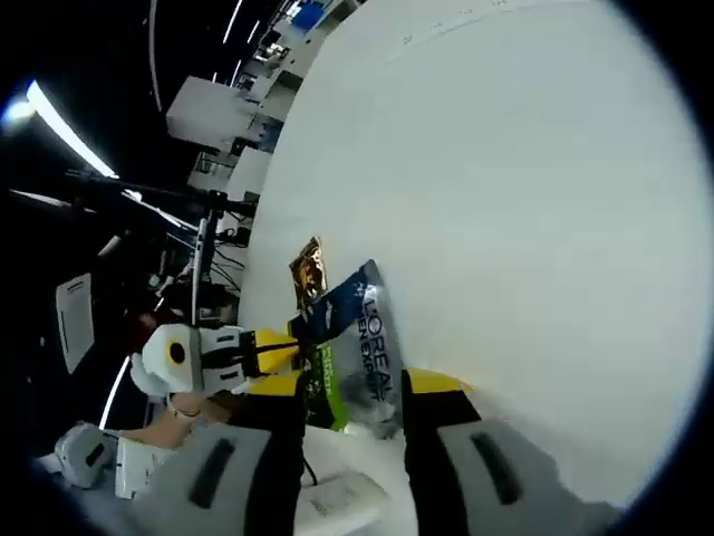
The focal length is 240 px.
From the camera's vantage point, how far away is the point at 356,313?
172 mm

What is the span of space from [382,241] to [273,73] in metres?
3.717

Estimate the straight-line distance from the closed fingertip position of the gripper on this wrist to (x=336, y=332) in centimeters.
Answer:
6.4

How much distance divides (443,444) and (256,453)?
5.3 centimetres

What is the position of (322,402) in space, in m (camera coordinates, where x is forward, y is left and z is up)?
(0.181, 0.028, -0.118)

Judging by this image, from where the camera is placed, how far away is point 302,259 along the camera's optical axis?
268mm

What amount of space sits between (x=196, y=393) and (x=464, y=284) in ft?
0.830

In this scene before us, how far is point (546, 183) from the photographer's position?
0.266ft

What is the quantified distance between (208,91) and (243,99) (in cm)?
81.1

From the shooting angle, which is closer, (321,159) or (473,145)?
(473,145)

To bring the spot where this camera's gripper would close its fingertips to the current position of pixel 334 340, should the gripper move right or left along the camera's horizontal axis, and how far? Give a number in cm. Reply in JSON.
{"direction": "left", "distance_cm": 2.8}

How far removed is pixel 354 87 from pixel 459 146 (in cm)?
23.7

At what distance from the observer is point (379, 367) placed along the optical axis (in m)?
0.144

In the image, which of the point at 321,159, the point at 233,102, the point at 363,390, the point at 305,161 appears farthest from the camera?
the point at 233,102

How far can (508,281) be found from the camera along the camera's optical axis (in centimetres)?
9.5

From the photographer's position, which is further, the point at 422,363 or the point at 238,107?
the point at 238,107

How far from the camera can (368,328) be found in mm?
158

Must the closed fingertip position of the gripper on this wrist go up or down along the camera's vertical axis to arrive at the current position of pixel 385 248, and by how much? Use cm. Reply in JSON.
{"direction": "up", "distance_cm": 7.0}

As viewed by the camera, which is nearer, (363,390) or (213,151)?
(363,390)

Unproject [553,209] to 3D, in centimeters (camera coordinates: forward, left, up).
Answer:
(7.8, -9.3, 2.7)

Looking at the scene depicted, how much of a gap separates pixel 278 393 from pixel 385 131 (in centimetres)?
21.7

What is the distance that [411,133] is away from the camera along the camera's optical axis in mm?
164

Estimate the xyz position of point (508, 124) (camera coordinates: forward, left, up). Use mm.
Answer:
(97, -90, 85)

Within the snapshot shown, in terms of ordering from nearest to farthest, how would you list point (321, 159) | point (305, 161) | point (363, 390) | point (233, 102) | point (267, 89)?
point (363, 390), point (321, 159), point (305, 161), point (267, 89), point (233, 102)

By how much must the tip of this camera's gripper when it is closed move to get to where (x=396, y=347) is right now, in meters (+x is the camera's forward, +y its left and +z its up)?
(0.014, -0.015, 0.005)

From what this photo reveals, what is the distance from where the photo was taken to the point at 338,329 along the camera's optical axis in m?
0.185

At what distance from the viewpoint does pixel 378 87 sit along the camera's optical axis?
214 millimetres
